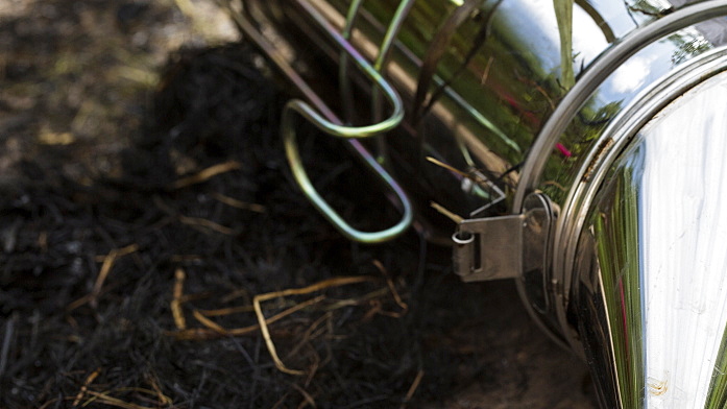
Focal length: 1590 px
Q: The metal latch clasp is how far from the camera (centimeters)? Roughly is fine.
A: 45 centimeters.
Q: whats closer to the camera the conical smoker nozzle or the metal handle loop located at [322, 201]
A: The conical smoker nozzle.
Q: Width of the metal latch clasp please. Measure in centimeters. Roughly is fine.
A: 2 centimeters.
